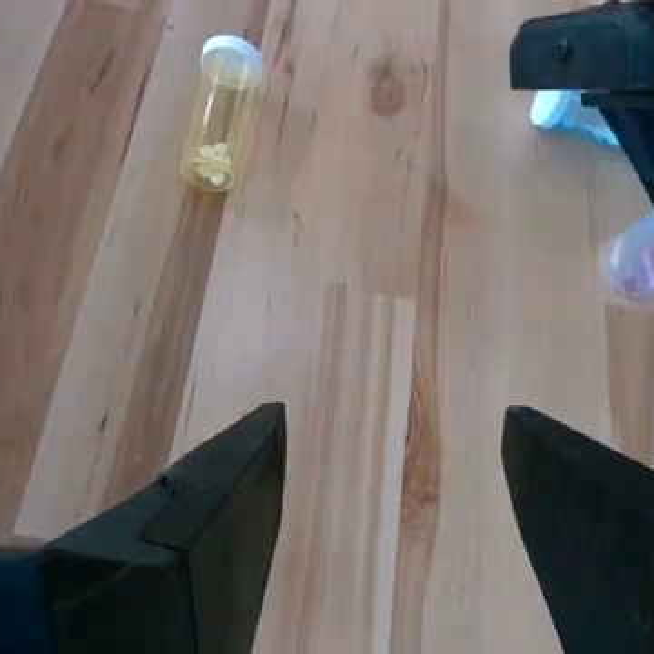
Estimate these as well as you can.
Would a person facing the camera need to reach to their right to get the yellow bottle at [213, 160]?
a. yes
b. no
a. yes
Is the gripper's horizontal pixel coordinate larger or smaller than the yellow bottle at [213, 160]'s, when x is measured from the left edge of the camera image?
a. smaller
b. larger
b. larger
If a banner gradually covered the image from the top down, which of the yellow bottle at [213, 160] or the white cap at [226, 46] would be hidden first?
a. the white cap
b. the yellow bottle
a. the white cap
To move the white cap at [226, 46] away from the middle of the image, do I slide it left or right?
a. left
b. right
a. left
